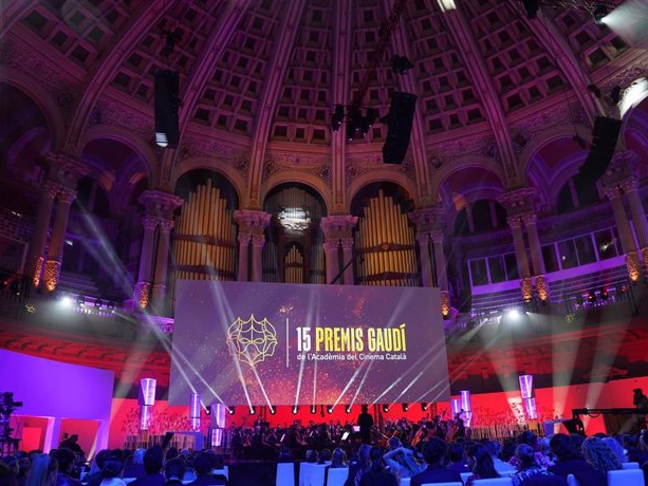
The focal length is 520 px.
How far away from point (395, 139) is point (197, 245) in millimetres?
8949

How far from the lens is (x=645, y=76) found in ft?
60.1

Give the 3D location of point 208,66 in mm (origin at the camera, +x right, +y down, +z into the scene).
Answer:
(-4561, -7017, 20816)

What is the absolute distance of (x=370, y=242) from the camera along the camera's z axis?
22677 millimetres

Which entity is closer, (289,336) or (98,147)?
(289,336)

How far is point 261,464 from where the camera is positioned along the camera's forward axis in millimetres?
13048

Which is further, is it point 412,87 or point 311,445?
point 412,87

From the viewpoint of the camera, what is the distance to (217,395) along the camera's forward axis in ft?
50.6

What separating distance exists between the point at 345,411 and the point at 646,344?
10.5 m

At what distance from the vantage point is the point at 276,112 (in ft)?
75.1

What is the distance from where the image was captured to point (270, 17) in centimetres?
2088

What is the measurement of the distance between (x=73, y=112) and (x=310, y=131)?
31.2 feet

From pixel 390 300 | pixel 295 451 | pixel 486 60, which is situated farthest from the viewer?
pixel 486 60

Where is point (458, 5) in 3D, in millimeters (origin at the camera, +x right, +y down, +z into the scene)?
(5308, -9377, 20522)

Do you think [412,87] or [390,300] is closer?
[390,300]

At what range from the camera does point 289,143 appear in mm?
23246

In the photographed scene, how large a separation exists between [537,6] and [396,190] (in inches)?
423

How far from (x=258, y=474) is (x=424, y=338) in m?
7.71

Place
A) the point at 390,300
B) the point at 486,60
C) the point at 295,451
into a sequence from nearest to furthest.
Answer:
the point at 295,451 → the point at 390,300 → the point at 486,60

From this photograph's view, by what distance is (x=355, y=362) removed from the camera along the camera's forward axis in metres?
16.9

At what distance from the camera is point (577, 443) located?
6.10 metres

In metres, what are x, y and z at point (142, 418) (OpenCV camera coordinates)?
(-5.43, 5.26, 15.73)

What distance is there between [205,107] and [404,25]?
884cm
